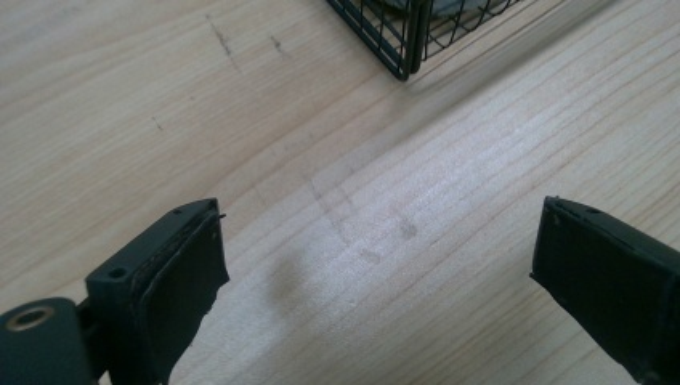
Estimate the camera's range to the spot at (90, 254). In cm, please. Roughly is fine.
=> The spot at (90, 254) has a depth from the camera of 14 centimetres.
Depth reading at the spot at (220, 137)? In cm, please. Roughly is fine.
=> The camera sees the spot at (220, 137) at a depth of 15 centimetres.
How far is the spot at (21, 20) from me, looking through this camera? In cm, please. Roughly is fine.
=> The spot at (21, 20) appears at a camera distance of 18 centimetres.
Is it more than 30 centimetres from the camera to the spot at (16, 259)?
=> No.
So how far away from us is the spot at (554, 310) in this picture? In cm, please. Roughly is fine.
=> Seen from the camera, the spot at (554, 310) lies at a depth of 11 centimetres.
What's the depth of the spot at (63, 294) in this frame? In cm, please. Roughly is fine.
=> The picture puts the spot at (63, 294) at a depth of 13 centimetres.
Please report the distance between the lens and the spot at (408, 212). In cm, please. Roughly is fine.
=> The depth at the spot at (408, 212) is 13 centimetres.
